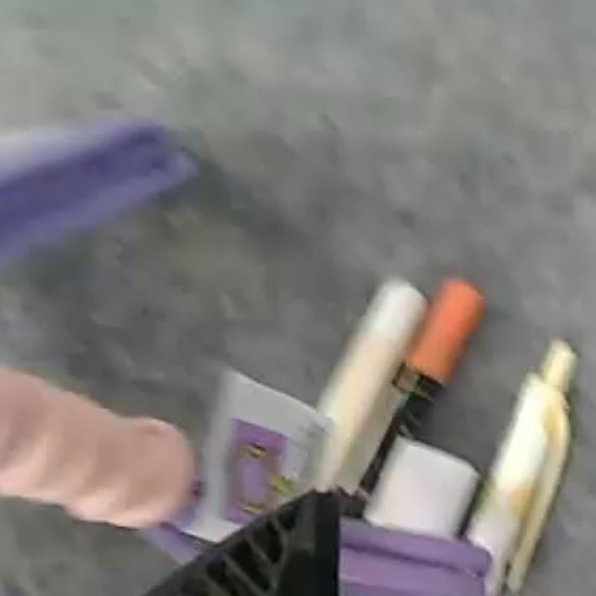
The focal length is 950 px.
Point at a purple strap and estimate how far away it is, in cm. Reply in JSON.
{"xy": [401, 565], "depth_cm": 19.2}
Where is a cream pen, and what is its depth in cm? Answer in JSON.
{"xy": [512, 485], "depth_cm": 21.8}
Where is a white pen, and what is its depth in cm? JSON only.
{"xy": [369, 350], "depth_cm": 23.6}
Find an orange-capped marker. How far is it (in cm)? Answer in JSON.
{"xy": [445, 323], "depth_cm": 23.5}
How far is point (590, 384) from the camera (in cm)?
23.2
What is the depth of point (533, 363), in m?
0.24
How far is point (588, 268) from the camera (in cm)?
24.1
